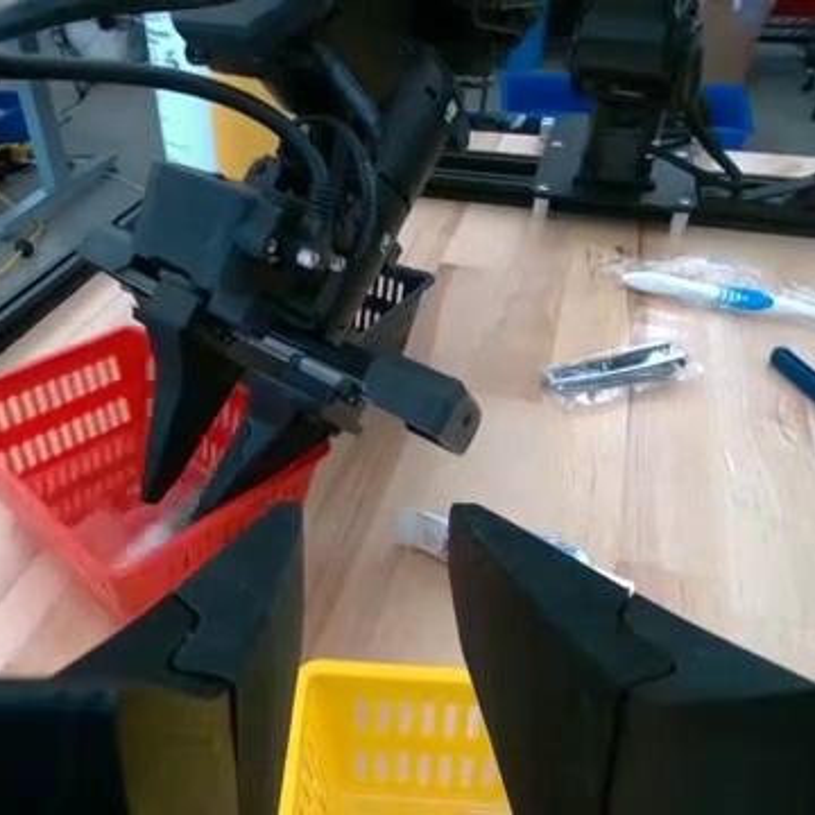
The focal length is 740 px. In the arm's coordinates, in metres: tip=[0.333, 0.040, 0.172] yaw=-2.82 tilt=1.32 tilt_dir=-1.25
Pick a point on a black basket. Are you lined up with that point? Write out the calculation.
Black basket: at (406, 284)
Going straight down, the gripper lands: below the picture
Gap right in the picture: about 0.043 m
Gap up in the picture: about 0.325 m
Picture right, in the arm's axes = (cos(yaw), sin(yaw)) = (cos(-2.82), sin(-2.82)) = (-0.949, -0.316)
Picture up, in the arm's axes = (-sin(yaw), cos(yaw)) = (0.316, -0.949)
Move = gap right * picture right + gap up * picture up = 0.043 * (-0.949, -0.316) + 0.325 * (0.316, -0.949) = (0.062, -0.322) m
Target = tip + move = (0.333, 0.040) + (0.062, -0.322) = (0.395, -0.282) m
Distance to move = sqrt(0.062^2 + (-0.322)^2) = 0.328 m
Lined up (within 0.02 m)? 0.328 >= 0.02, so no
